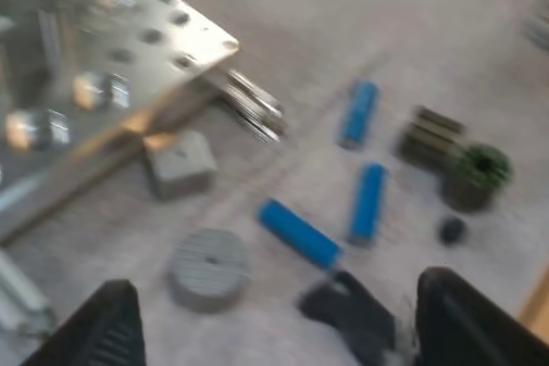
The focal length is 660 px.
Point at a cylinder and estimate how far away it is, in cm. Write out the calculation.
Pixel: (299, 232)
Opposite edges: (262, 207), (335, 261)
Size in the image = √((335 - 262)² + (261 - 207)²) = 91 px
Physical size ≈ 6.3 cm
Distance from the camera = focal length × physical size / size in the image = 660 × 6.3 / 91 = 45.7 cm
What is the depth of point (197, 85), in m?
0.498
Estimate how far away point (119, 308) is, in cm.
9.5
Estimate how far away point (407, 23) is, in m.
0.625
